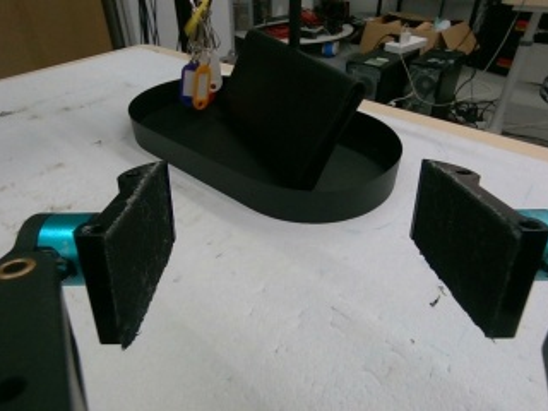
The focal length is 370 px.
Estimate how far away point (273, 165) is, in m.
0.343
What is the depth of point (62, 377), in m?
0.048
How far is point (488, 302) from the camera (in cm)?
7.8
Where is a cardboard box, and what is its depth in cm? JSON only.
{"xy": [387, 24], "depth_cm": 235.0}
